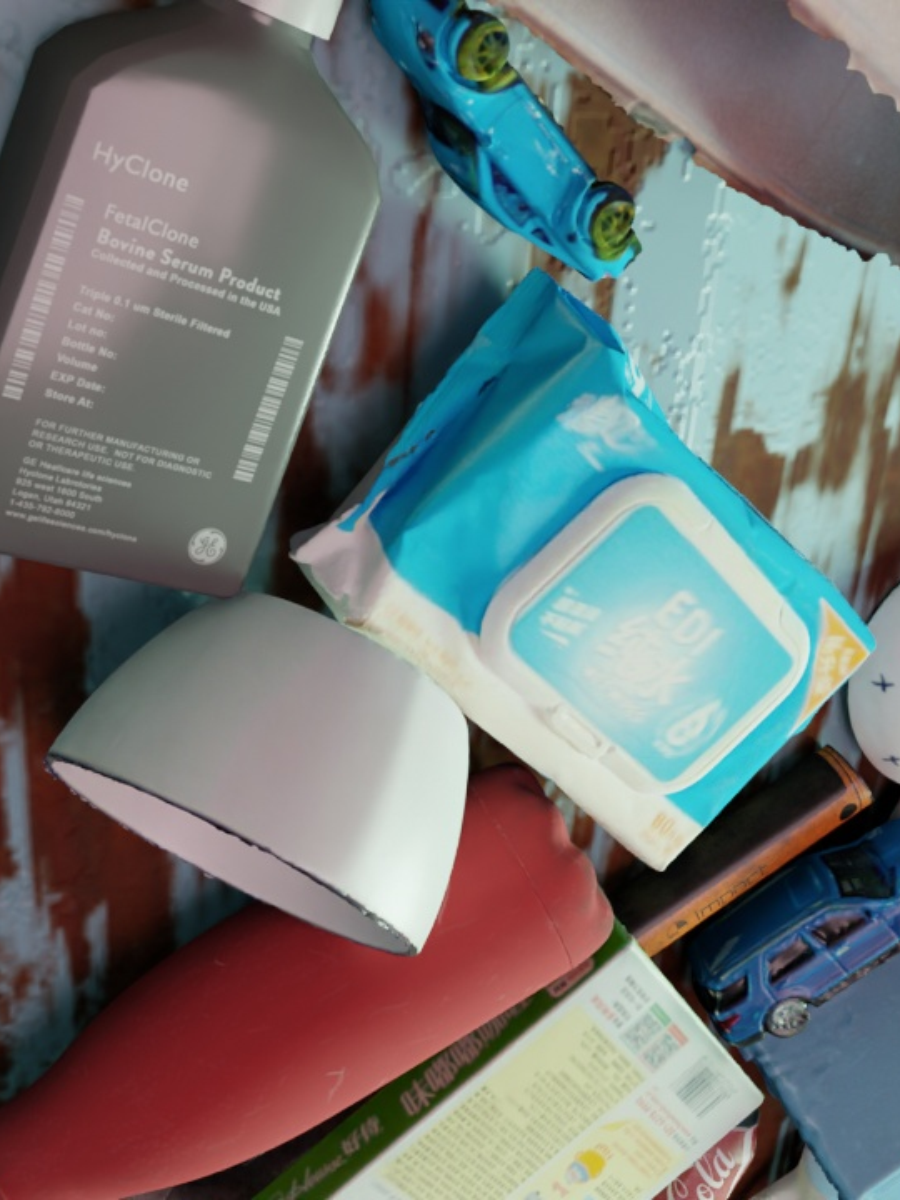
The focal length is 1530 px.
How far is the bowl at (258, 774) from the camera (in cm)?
43.3
